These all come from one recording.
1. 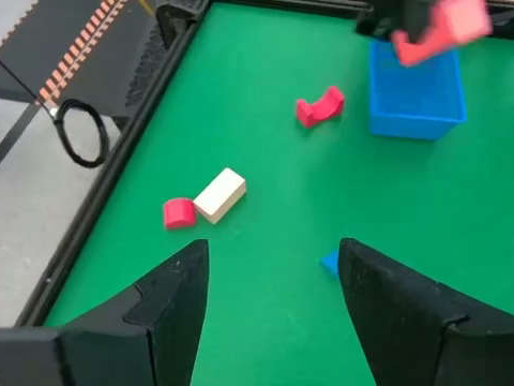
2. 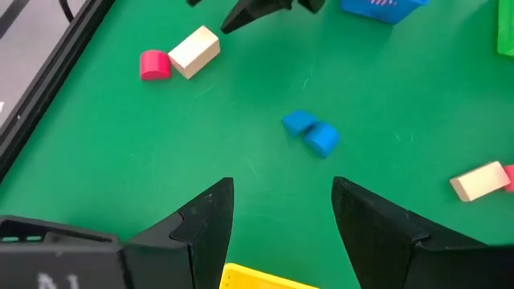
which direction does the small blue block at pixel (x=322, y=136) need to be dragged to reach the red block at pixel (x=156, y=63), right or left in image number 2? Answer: Left
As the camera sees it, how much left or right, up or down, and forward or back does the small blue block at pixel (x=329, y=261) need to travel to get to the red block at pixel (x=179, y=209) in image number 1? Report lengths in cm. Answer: 17.3 centimetres to the left, 5.6 centimetres up, 2.8 centimetres forward
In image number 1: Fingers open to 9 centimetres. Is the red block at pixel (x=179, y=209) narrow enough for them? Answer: Yes
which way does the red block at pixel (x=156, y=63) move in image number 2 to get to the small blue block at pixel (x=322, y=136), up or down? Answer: Down
